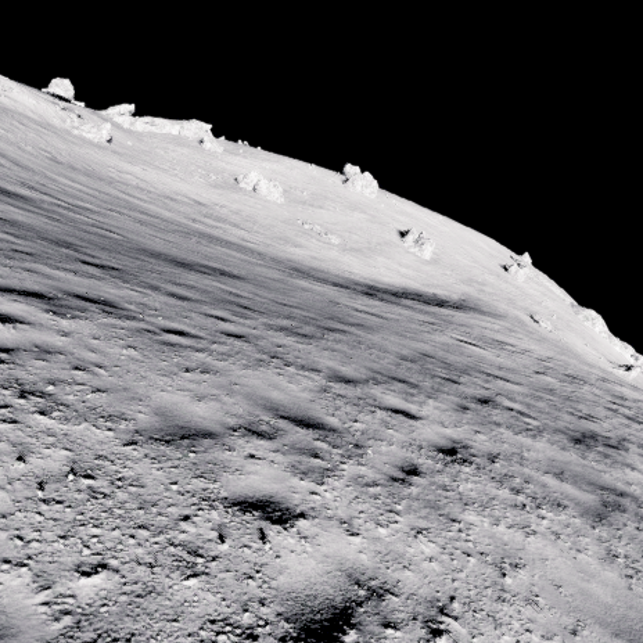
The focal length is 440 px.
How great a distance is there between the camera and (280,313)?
1159 cm

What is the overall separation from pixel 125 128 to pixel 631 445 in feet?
269

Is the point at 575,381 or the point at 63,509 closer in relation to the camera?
the point at 63,509

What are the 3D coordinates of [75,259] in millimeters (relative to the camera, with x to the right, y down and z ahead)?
(-5333, -1301, 9524)

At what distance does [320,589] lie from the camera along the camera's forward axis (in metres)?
2.92

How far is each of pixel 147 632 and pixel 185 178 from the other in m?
59.7

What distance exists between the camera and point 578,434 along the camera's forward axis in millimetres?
10465

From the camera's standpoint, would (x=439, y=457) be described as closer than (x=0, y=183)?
Yes

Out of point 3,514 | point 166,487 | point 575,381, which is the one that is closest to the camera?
point 3,514

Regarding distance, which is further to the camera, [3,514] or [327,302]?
[327,302]

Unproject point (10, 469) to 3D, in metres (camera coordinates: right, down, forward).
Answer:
(-2.14, 1.02, 2.86)

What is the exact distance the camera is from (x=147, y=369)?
5.21m

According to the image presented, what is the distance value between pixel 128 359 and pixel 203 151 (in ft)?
251

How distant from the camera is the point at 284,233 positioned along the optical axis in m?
51.2

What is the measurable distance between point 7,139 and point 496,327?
39.4m

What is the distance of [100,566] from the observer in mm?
2430

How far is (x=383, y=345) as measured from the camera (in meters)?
12.0

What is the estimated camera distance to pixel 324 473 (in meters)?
4.42

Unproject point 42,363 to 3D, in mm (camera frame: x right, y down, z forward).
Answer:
(-2882, 444, 4414)

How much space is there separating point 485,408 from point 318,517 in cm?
690

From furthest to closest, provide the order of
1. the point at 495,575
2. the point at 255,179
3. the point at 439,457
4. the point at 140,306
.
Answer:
the point at 255,179 > the point at 140,306 > the point at 439,457 > the point at 495,575

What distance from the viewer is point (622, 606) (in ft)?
13.8

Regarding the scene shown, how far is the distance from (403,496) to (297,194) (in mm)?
69492
